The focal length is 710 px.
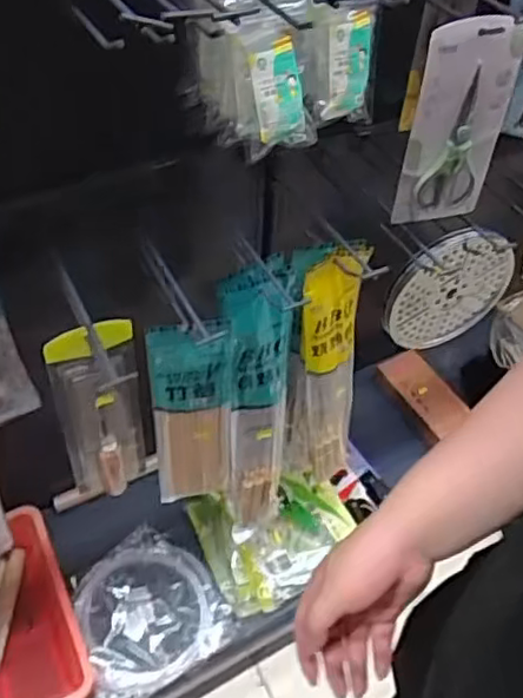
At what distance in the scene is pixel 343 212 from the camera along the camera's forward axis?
1.254 meters

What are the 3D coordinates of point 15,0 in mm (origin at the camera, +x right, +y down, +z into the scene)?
(-267, -378, 720)

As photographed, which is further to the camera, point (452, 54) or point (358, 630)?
point (452, 54)

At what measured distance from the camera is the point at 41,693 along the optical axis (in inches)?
49.41

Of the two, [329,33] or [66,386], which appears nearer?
[329,33]

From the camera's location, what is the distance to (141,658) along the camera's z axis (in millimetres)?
1298

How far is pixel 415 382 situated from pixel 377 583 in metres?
1.097

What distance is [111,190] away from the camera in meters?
1.153

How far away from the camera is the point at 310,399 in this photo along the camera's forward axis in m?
1.110

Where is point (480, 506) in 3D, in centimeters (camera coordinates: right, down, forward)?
(16.3, 11.1, 55.0)

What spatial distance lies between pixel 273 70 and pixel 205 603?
100.0 centimetres

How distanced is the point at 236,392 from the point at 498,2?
2.016 ft

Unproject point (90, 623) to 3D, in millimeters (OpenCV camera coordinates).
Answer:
(-294, 456, 1336)

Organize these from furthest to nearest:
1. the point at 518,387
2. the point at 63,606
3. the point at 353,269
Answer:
the point at 63,606, the point at 353,269, the point at 518,387

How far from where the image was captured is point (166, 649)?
131.2cm

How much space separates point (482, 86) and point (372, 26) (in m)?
0.156

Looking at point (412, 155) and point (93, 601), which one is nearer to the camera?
point (412, 155)

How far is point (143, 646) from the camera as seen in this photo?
51.85 inches

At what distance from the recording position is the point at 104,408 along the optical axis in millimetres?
920

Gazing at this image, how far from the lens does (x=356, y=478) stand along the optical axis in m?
1.504

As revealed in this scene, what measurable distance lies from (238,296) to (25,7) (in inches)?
15.95

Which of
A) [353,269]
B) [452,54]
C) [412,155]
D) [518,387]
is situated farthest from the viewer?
[353,269]

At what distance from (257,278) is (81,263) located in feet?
1.729
